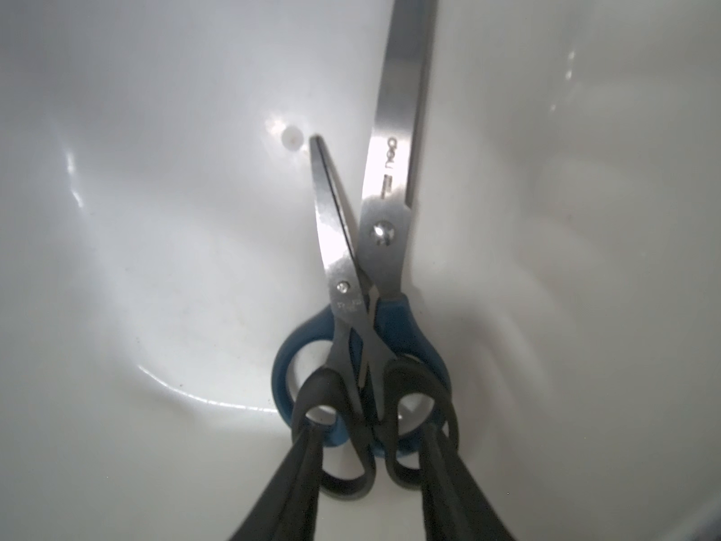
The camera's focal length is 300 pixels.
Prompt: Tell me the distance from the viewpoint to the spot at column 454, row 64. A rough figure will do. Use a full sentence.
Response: Relative to the camera, the spot at column 454, row 64 sits at a depth of 8 cm.

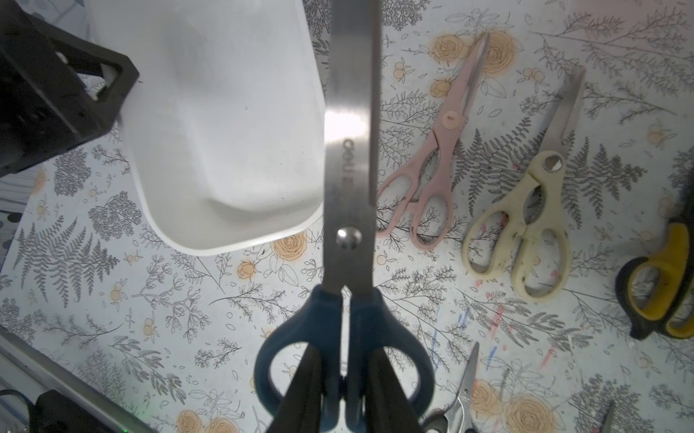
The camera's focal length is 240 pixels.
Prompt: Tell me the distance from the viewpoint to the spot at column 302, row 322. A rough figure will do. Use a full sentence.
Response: Relative to the camera, the spot at column 302, row 322 sits at a depth of 8 cm.

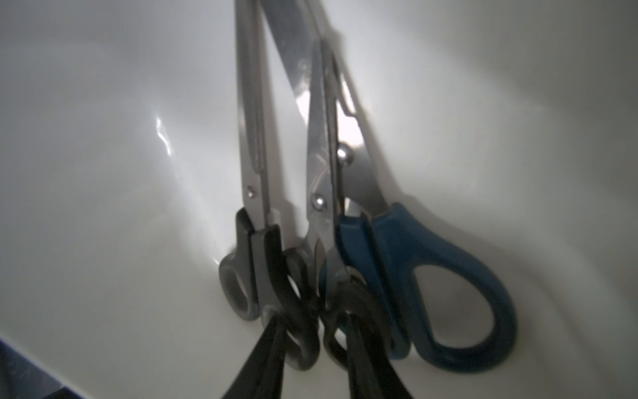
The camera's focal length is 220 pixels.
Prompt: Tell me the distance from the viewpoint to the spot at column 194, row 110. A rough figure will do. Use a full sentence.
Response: Relative to the camera, the spot at column 194, row 110 sits at a depth of 10 cm.

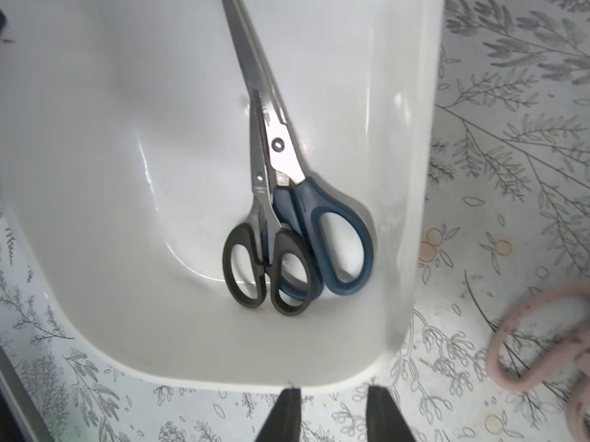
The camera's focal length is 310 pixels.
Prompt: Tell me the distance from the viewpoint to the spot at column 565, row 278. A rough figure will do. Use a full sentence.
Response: Relative to the camera, the spot at column 565, row 278 sits at a depth of 15 cm.

